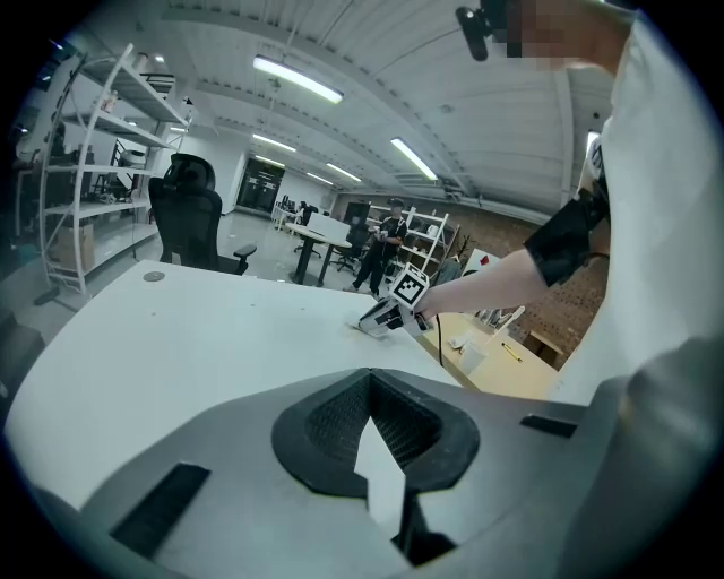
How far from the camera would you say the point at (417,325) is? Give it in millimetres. Roughly 396 mm.
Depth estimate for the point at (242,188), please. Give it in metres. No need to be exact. Roughly 4.75 m.
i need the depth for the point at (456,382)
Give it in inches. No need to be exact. Roughly 14 in.
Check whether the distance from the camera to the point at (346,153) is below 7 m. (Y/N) Y.
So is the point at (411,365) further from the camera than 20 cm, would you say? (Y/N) Y.
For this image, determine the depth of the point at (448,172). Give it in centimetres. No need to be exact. Roughly 289 cm.
